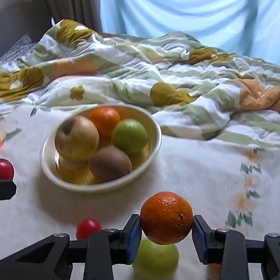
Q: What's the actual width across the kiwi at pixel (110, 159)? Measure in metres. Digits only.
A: 0.055
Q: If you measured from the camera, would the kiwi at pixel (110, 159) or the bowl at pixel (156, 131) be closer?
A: kiwi
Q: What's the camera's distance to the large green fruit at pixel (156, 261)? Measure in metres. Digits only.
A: 0.210
